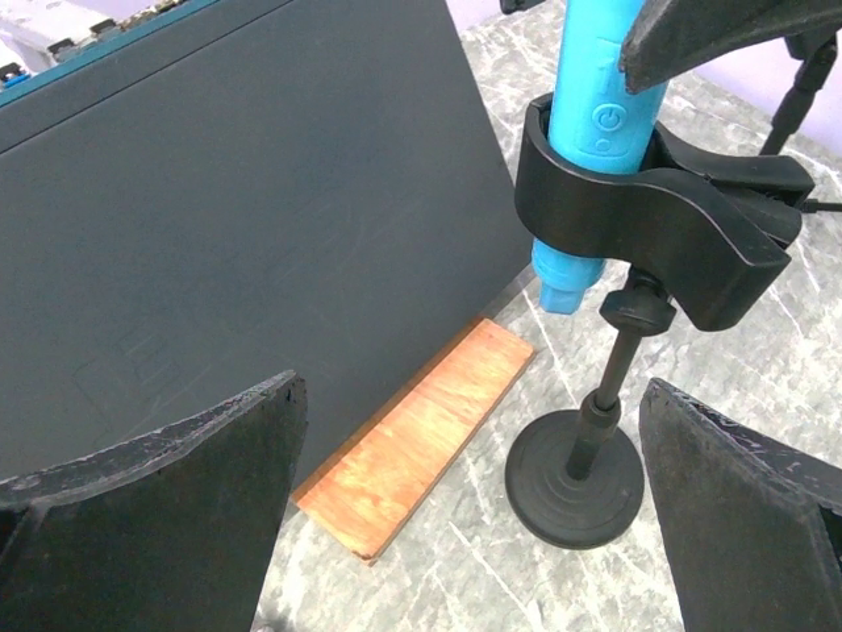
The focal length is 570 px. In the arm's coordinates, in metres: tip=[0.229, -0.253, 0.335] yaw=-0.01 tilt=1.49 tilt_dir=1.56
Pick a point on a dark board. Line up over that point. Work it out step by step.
Dark board: at (228, 217)
Spot straight below the gripper: (478, 592)
Gap right in the picture ≈ -0.154 m
Gap up in the picture ≈ 0.168 m
Picture right, in the arm's axes = (cos(yaw), sin(yaw)) = (cos(-0.01), sin(-0.01)) = (1.000, -0.010)
Picture up, in the arm's axes = (-sin(yaw), cos(yaw)) = (0.010, 1.000)
Move = gap right × picture right + gap up × picture up = -0.154 × (1.000, -0.010) + 0.168 × (0.010, 1.000) = (-0.152, 0.170) m
New position = tip + move = (0.229, -0.253) + (-0.152, 0.170) = (0.077, -0.083) m
Length of the move = √((-0.152)² + 0.170²) = 0.228 m
Lined up before moving (within 0.02 m)? 0.228 ≥ 0.02, so no
